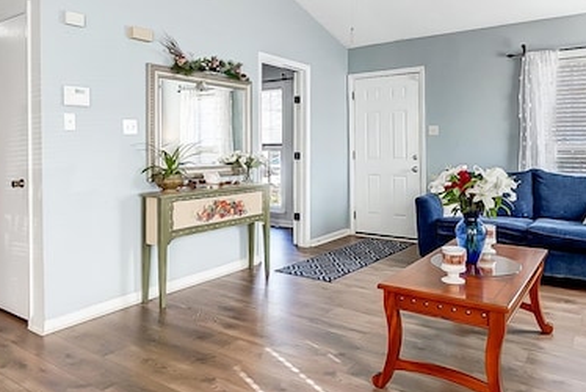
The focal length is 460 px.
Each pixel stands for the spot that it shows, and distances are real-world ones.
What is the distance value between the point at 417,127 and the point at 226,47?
2417 millimetres

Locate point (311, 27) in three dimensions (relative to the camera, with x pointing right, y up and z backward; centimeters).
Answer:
(21, 192, -500)

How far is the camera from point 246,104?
4.25 meters

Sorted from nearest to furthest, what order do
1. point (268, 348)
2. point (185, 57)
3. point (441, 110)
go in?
point (268, 348) → point (185, 57) → point (441, 110)

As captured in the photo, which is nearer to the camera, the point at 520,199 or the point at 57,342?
the point at 57,342

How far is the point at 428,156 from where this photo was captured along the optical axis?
16.9 ft

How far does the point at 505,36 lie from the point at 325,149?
7.63ft

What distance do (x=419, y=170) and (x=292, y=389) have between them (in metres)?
3.55

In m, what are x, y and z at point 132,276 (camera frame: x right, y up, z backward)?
(-1.14, -0.56, -3.50)

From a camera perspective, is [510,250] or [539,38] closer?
[510,250]

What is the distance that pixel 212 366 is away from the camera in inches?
98.6

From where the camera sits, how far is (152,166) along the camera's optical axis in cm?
351

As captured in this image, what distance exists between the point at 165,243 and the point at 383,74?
11.1ft

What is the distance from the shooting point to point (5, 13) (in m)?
3.11

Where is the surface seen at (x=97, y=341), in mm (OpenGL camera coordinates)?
(-1124, -827, -2888)

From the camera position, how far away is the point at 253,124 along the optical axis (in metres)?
4.38

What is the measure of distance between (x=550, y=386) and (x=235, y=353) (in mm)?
1584

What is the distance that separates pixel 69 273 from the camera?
313 cm

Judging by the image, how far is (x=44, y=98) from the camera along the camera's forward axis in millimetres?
2904

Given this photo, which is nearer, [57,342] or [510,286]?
[510,286]

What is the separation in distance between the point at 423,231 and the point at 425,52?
7.07 feet

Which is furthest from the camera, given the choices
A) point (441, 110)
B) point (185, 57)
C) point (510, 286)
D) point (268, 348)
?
point (441, 110)

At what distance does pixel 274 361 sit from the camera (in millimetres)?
2525
